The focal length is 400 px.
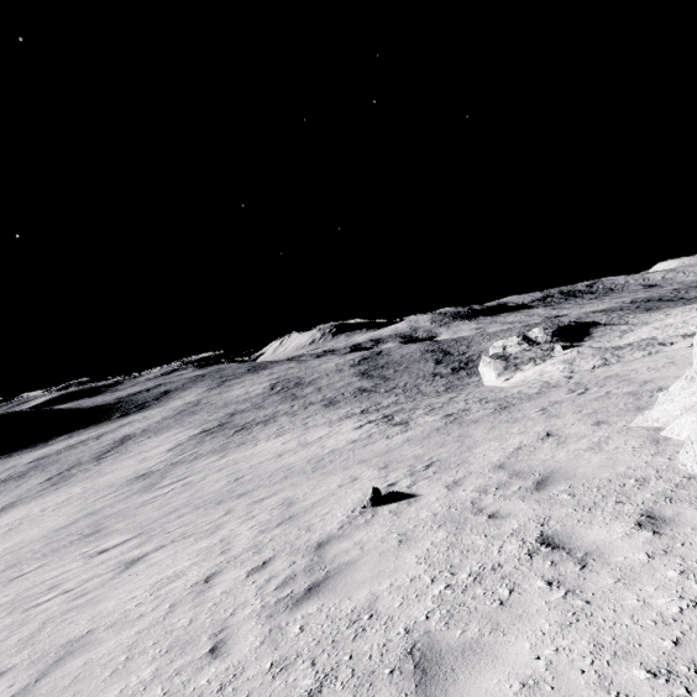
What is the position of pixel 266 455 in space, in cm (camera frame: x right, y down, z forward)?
(-552, 723, 2636)

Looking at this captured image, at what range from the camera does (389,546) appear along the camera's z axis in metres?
6.14

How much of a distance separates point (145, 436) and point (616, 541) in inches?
2806

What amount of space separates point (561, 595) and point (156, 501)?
821 inches

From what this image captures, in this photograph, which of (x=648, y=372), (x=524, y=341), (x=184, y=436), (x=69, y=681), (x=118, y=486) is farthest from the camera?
(x=184, y=436)

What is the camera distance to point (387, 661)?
3530 mm

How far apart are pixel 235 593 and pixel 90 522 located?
18281 mm

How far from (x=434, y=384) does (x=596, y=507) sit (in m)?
48.9

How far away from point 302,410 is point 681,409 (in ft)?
158

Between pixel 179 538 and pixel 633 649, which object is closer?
pixel 633 649

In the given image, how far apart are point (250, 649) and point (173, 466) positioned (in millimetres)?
36547

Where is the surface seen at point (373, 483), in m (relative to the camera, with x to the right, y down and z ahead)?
(0.66, 3.65, 10.60)

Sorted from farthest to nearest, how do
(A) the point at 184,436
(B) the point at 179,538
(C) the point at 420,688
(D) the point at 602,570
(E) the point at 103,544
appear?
(A) the point at 184,436
(E) the point at 103,544
(B) the point at 179,538
(D) the point at 602,570
(C) the point at 420,688

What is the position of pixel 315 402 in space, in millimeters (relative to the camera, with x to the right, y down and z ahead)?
(-4922, 8165, 58578)

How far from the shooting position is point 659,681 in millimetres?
2515

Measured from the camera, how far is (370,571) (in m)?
5.48

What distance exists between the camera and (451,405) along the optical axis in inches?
1053

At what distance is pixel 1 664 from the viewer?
629 centimetres

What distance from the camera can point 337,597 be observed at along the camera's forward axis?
503cm

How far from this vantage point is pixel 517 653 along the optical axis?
313cm

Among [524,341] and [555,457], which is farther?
[524,341]

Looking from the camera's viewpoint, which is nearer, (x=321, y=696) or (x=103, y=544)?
(x=321, y=696)

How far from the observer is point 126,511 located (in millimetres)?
19611
